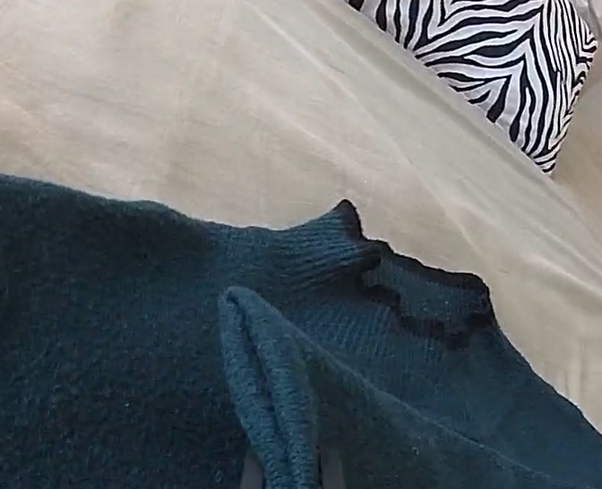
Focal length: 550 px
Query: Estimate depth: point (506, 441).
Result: 25.1 centimeters
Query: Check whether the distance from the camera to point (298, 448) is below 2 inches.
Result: no
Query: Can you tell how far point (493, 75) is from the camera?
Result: 65.6 centimeters
